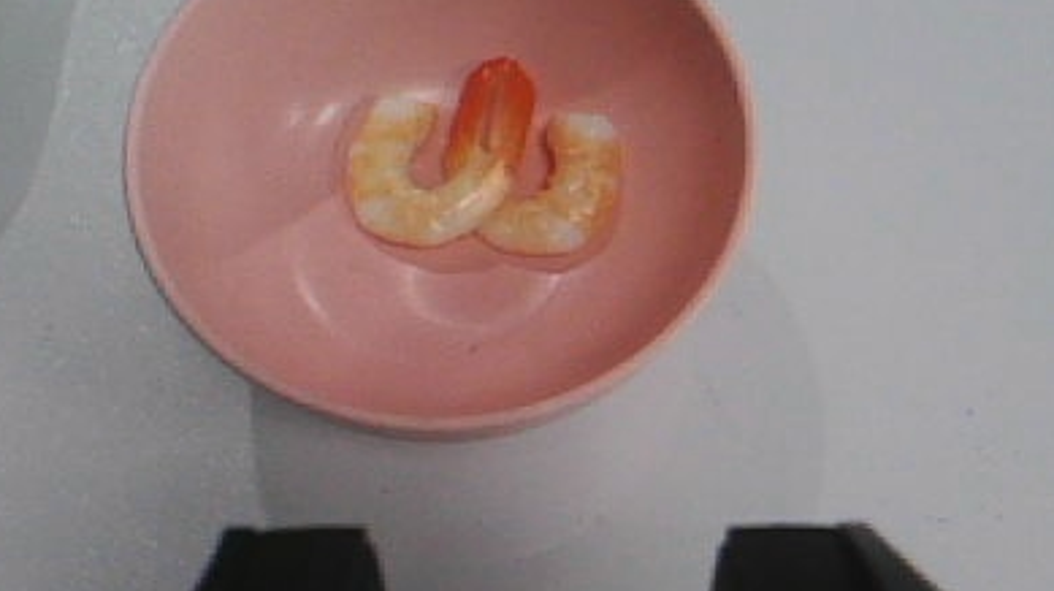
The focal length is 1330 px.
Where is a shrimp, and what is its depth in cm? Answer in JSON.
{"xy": [554, 223], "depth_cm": 32.8}
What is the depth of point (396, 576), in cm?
30.5
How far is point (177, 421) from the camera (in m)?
0.321
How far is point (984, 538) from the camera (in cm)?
31.0
